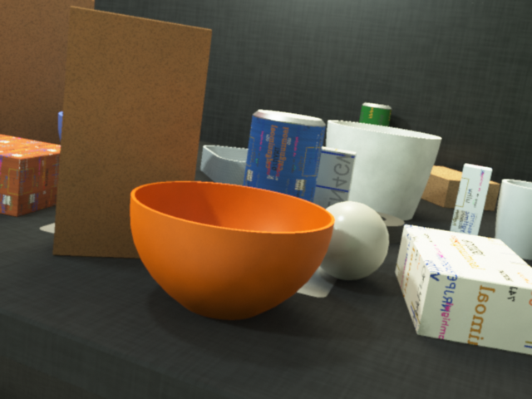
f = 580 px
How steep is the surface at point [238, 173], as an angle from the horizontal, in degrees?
90
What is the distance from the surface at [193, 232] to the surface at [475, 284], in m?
0.188
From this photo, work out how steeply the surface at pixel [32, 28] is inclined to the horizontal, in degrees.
90
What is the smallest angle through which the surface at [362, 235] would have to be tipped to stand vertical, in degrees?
25
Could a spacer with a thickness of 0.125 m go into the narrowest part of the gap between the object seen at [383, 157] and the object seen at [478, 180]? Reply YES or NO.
NO
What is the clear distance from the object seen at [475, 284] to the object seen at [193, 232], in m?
0.068
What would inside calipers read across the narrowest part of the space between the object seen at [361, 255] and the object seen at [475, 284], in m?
0.016
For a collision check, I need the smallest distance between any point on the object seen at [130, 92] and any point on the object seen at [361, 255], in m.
0.098
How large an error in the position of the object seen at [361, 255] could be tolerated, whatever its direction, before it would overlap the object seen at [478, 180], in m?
0.196
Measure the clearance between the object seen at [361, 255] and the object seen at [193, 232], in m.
0.036
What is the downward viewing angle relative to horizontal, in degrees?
12
